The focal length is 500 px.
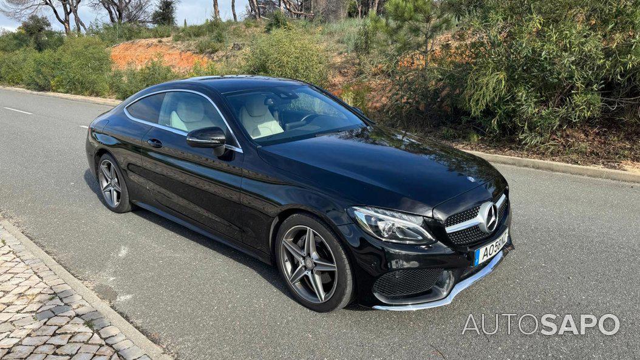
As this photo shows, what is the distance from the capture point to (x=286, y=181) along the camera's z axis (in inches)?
143

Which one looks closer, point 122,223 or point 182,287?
point 182,287

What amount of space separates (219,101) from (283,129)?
651mm

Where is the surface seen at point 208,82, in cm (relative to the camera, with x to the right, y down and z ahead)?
(-111, -98, 495)

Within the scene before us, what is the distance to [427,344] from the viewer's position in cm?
317

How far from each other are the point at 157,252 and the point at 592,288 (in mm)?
3807

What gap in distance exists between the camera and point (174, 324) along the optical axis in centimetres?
351

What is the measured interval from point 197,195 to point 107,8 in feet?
195

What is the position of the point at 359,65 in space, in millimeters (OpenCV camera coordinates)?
(1371, -3934, 17094)

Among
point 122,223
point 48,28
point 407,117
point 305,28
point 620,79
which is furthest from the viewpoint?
point 48,28

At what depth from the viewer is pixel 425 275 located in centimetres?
320

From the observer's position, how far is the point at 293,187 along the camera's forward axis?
3562 mm

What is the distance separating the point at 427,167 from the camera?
12.3 ft

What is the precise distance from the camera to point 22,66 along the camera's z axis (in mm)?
33281

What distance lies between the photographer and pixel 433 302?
322cm

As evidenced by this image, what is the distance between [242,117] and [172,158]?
2.94ft

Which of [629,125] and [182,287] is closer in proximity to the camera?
[182,287]

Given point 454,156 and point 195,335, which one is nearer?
point 195,335

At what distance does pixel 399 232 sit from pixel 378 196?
0.90ft

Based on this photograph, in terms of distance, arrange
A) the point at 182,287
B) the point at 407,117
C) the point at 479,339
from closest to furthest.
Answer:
the point at 479,339, the point at 182,287, the point at 407,117

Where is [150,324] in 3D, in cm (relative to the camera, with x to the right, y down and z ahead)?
(-120, 102, 352)

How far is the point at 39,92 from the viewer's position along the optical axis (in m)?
27.0

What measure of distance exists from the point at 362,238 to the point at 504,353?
112cm
